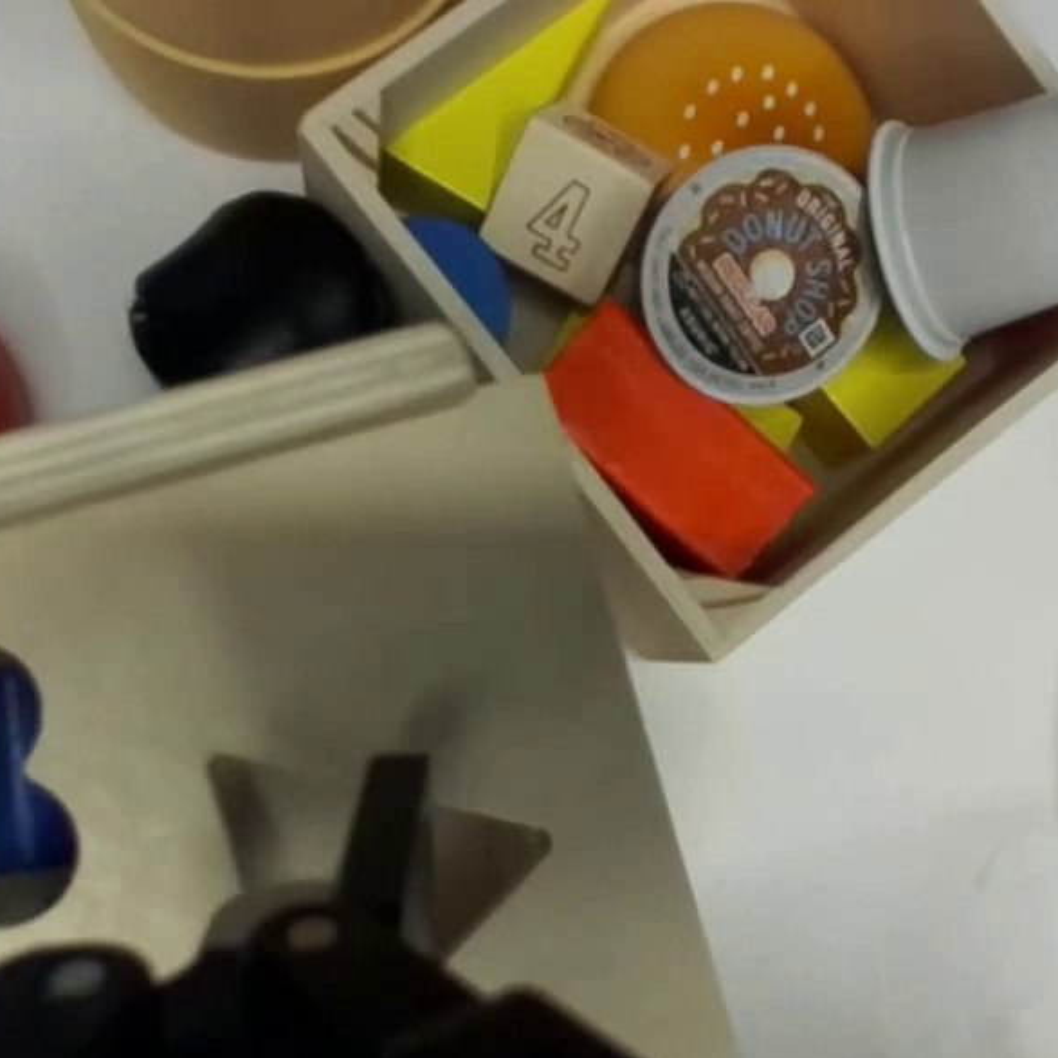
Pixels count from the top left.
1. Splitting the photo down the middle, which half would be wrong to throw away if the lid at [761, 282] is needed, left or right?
Right
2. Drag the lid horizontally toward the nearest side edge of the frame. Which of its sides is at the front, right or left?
Right
